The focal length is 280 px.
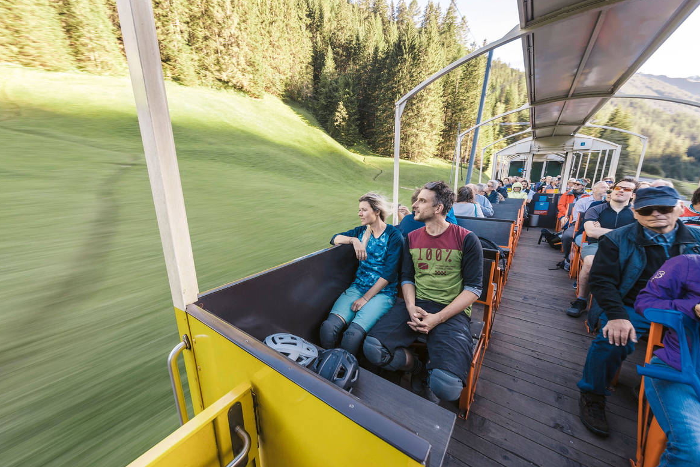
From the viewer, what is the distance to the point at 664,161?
120 feet

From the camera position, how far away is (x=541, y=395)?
2.04m

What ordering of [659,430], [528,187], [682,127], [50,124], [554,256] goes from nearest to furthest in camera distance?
[659,430] → [50,124] → [554,256] → [528,187] → [682,127]

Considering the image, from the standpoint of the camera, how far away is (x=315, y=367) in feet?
4.28

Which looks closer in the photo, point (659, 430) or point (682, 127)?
point (659, 430)

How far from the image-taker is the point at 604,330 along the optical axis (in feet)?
5.50

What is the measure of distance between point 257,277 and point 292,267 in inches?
10.9

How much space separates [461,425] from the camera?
1.82m

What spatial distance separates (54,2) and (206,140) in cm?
259

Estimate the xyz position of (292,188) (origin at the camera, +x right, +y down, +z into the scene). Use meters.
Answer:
(-1.24, -0.96, 5.88)

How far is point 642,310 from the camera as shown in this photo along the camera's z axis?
149 centimetres

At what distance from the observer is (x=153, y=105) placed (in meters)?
1.04

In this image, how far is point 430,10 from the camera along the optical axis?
92.3 feet

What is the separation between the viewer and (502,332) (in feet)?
9.34

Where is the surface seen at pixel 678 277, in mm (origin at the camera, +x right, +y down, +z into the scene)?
(1620, 219, 1390)

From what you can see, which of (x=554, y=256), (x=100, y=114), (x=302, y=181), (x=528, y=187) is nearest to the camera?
(x=100, y=114)

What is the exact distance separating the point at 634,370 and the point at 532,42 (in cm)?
336

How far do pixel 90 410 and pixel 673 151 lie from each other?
6018 centimetres

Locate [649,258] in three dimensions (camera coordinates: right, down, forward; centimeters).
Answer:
(186, 15, 175)

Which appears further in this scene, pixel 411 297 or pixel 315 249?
pixel 315 249

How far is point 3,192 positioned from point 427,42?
24.6m

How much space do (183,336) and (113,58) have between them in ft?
17.3

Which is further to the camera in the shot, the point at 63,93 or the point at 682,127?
the point at 682,127
